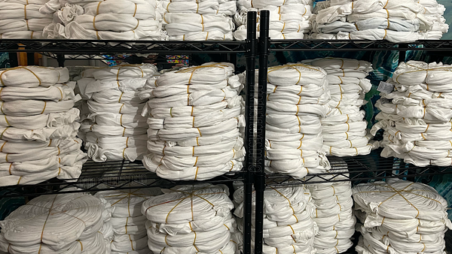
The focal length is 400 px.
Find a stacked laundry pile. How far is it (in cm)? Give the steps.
Pixel: (195, 122)
Edge pixels: (181, 178), (210, 62)
Span in pixels = √((210 − 181)² + (178 − 62)²) = 120 px
Real span ≈ 35.0 cm
Distance from the camera = focal length × real span / span in pixels = 400 × 35.0 / 120 = 116.7 cm
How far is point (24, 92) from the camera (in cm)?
111.0
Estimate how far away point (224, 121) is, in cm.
120.5
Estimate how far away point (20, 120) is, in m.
1.11
